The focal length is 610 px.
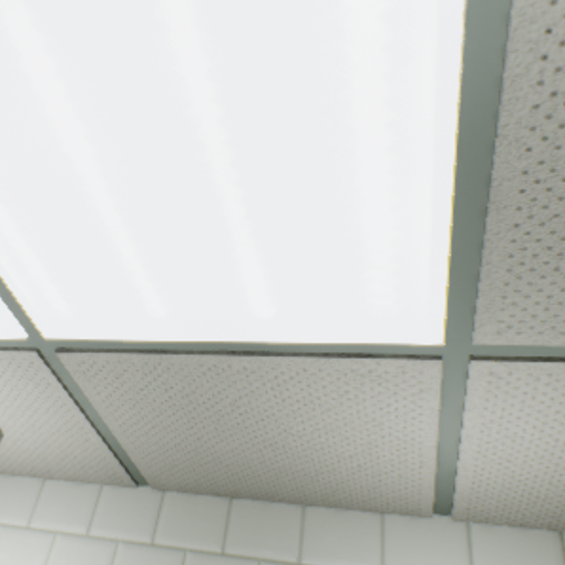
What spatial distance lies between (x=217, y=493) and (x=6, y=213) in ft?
4.41

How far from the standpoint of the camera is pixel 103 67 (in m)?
0.89

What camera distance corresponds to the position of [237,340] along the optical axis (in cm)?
140

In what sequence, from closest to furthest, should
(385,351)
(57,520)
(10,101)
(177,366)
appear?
(10,101), (385,351), (177,366), (57,520)

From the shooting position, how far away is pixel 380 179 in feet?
3.32

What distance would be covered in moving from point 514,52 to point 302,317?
65cm

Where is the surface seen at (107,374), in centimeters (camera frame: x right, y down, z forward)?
(-48, 25, 158)

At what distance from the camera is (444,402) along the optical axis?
1.52 metres

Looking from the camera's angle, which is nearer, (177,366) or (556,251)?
(556,251)

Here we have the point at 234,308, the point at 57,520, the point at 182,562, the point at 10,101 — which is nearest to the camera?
the point at 10,101

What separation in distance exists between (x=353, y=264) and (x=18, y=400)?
1195 millimetres

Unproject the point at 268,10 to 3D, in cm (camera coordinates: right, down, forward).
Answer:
(-3, -36, 81)

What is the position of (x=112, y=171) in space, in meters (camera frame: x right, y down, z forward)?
(-0.31, -0.20, 1.04)

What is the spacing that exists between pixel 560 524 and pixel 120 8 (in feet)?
6.04

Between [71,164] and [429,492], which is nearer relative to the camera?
[71,164]

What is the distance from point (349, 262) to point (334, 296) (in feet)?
0.34

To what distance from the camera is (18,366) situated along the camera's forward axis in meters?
1.61

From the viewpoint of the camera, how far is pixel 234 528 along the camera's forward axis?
2.05 metres

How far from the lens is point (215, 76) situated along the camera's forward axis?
890mm

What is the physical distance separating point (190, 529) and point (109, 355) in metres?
0.87

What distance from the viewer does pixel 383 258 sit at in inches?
45.3

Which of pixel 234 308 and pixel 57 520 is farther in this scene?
pixel 57 520

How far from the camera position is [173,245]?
1.17 meters
